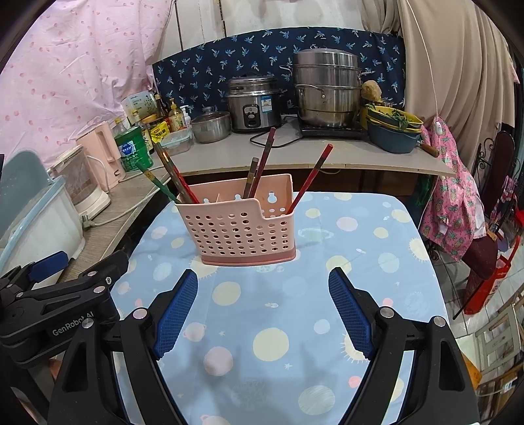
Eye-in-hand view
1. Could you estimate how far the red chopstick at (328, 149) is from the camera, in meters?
0.242
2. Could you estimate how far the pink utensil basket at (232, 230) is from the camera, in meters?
0.320
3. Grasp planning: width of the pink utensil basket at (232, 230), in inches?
6.9
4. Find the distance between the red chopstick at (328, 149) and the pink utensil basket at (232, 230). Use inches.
7.4
